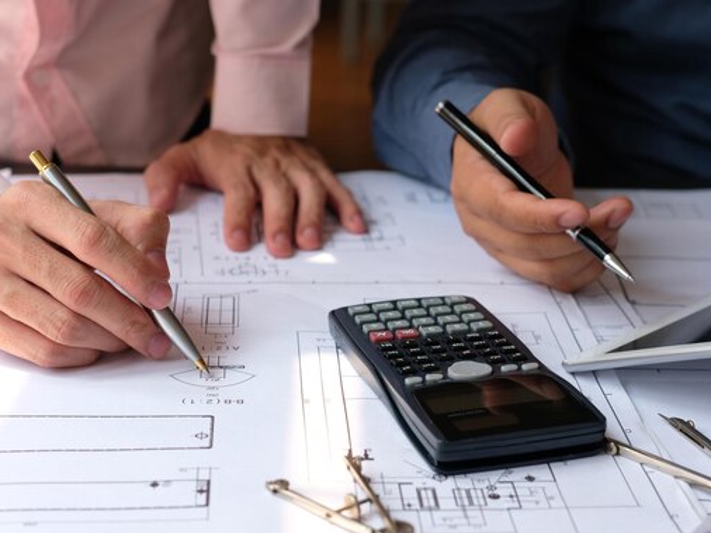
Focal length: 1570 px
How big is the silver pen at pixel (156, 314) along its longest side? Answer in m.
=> around 0.14 m
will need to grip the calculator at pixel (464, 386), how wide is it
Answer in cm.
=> around 8 cm
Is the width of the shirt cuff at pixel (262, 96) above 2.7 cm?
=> yes
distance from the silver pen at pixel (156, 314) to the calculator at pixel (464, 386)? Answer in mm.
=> around 164 mm
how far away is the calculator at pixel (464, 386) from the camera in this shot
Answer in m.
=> around 0.75 m
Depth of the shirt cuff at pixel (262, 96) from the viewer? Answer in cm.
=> around 110 cm
